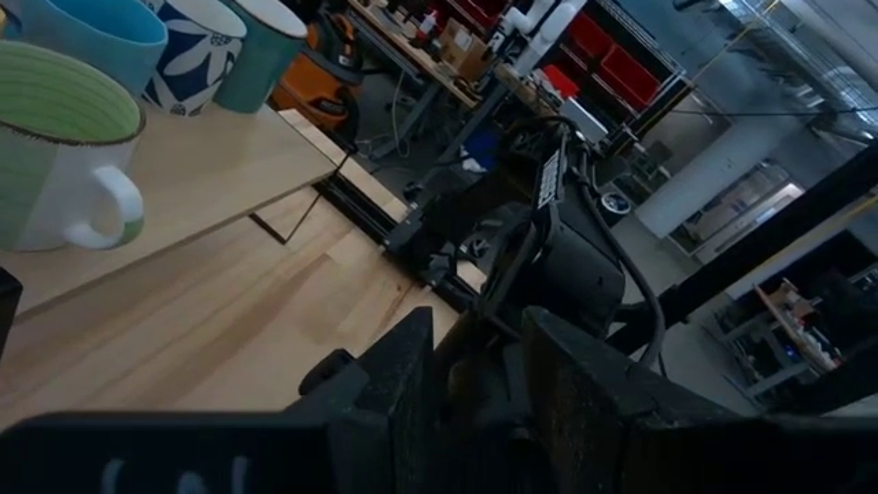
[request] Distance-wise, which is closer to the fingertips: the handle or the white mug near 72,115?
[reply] Between the handle and the white mug near 72,115, my fingertips are closest to the handle.
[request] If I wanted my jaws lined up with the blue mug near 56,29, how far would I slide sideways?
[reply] The left/right gap between the gripper fingers and the blue mug near 56,29 measures 28 cm left.
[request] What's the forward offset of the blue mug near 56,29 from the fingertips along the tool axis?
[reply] For the fingertips to be even with the blue mug near 56,29, the arm must advance 24 cm.
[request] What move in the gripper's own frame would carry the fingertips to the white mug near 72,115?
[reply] Measured from the fingertips in gripper coordinates, the white mug near 72,115 lies 24 cm left, 4 cm up and 19 cm forward.
